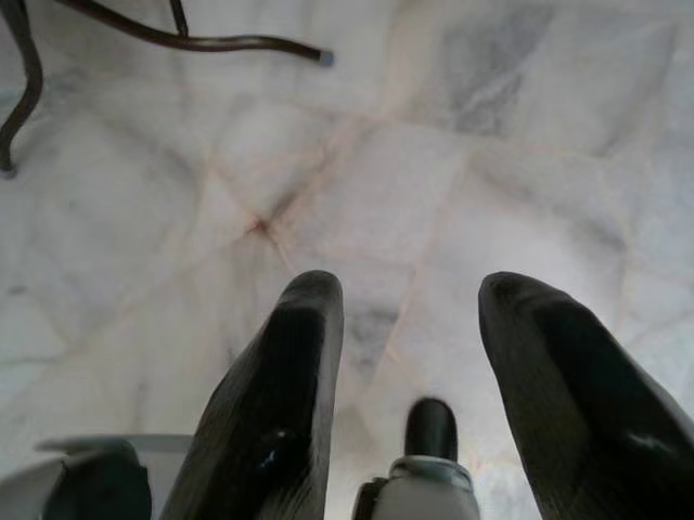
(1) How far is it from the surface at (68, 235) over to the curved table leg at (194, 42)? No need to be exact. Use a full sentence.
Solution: The distance separating the surface at (68, 235) and the curved table leg at (194, 42) is roughly 453 millimetres.
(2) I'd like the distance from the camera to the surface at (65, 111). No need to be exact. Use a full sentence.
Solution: From the viewpoint of this photo, the surface at (65, 111) is 869 millimetres away.
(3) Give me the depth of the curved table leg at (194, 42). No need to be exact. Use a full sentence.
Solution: From the viewpoint of this photo, the curved table leg at (194, 42) is 687 millimetres away.
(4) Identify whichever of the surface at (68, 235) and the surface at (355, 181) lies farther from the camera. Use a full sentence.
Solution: Ranking the surface at (68, 235) and the surface at (355, 181) by depth, the farther comes out as the surface at (68, 235).
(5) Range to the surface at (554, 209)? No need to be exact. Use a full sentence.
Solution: The range from the camera to the surface at (554, 209) is 646 millimetres.
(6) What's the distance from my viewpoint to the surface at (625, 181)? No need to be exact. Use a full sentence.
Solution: The distance from the camera to the surface at (625, 181) comes out to 638 millimetres.
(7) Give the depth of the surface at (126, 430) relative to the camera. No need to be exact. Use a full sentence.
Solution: The depth of the surface at (126, 430) is 701 millimetres.
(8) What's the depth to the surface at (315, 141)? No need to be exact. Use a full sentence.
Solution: The distance from the camera to the surface at (315, 141) comes out to 735 millimetres.
